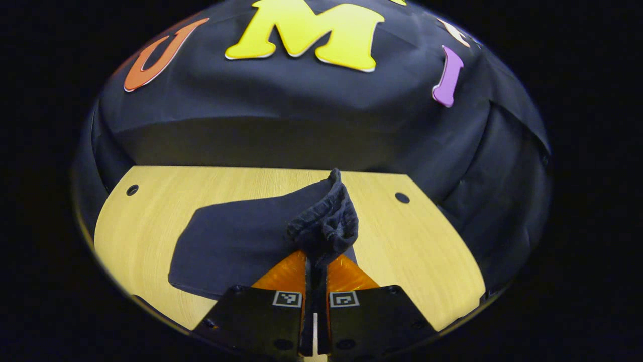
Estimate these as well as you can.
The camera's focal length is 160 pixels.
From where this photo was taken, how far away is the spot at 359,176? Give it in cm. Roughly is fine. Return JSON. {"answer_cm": 53}
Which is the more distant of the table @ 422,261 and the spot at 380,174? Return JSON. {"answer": "spot at 380,174"}
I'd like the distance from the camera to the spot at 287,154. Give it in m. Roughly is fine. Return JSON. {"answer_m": 0.43}
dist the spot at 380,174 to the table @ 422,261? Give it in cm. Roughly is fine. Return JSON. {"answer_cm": 38}
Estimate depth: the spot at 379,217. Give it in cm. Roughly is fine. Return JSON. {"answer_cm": 40}
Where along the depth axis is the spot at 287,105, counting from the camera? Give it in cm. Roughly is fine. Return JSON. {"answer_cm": 33}
